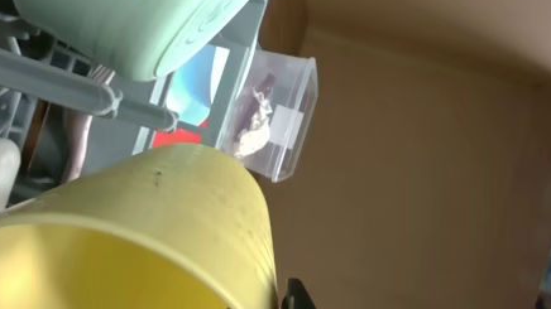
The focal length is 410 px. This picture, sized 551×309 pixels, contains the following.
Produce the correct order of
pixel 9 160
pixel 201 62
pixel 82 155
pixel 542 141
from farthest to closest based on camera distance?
pixel 542 141
pixel 201 62
pixel 82 155
pixel 9 160

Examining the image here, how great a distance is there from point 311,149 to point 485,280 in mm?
574

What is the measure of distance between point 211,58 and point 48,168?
0.159 meters

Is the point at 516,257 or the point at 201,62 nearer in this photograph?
the point at 201,62

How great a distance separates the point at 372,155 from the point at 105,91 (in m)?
1.035

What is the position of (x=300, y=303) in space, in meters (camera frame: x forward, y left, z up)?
(0.077, -0.005, -0.028)

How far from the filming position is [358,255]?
1109 mm

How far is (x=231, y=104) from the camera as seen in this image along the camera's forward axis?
0.235 m

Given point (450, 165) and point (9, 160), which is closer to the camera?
point (9, 160)

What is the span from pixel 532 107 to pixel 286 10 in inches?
28.37

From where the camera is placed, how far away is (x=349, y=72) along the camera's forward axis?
1.141m

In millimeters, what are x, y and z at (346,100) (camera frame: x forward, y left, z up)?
(1137, -197, 150)

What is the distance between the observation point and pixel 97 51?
0.145 m

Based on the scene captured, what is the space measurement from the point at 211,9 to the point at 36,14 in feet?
0.199

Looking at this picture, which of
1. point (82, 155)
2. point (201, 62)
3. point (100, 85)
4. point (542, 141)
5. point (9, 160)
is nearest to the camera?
point (100, 85)

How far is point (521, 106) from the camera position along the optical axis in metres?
1.066

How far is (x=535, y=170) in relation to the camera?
3.476 ft

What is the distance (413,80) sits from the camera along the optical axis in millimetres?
1111

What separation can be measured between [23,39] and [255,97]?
0.492m

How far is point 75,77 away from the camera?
0.134 metres

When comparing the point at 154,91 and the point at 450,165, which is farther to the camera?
the point at 450,165

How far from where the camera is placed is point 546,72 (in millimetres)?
994

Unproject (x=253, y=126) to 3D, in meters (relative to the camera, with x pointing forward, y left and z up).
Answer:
(0.683, 0.037, 0.046)
